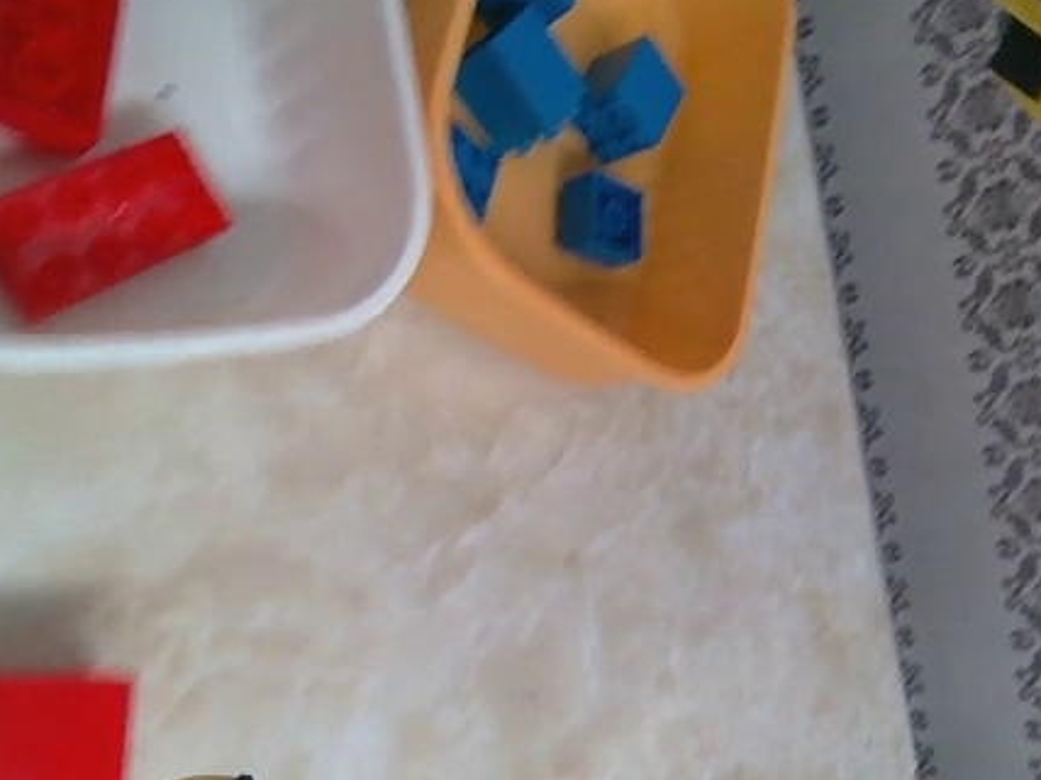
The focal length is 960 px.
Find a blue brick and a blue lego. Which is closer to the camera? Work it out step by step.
Blue brick: at (518, 81), depth: about 35.5 cm
Blue lego: at (598, 208), depth: about 40.1 cm
Depths: 35.5 < 40.1
Closer: blue brick
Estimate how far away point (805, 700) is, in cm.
51.0
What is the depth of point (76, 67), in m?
0.26
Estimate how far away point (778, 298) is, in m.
0.52
